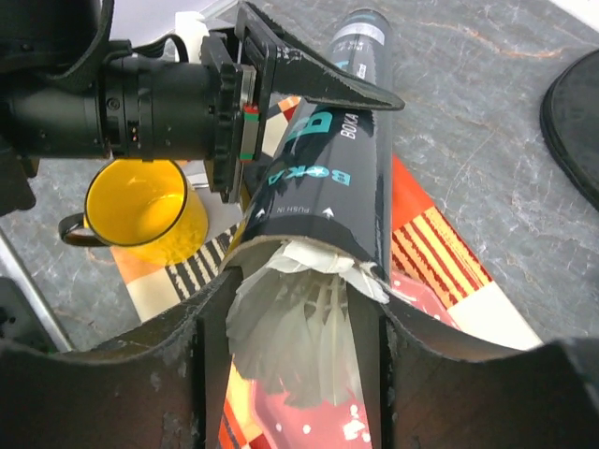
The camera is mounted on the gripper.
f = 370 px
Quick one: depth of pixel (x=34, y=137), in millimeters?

177 mm.

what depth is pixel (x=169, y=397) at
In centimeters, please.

6.9 cm.

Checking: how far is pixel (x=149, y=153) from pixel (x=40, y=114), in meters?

0.052 m.

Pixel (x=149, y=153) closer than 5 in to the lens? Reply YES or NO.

NO.

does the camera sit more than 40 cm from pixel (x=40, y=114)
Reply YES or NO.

NO.

